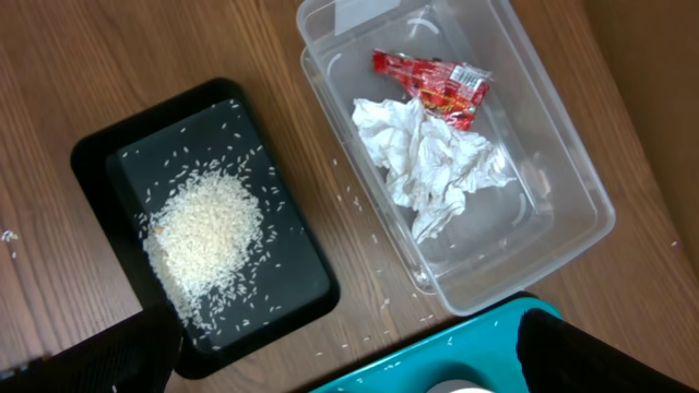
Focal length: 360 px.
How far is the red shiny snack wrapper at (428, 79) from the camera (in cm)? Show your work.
Physical span ~ 13.0 cm
Edge pixels: (374, 54), (480, 103)
Span in pixels = sqrt((480 - 374)**2 + (103 - 54)**2) = 117 px
Distance = focal length * physical span / span in pixels = 360 * 13.0 / 117 = 40.0 cm
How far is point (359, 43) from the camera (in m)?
0.414
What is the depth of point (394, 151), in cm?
38.0
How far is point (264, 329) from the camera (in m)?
0.398
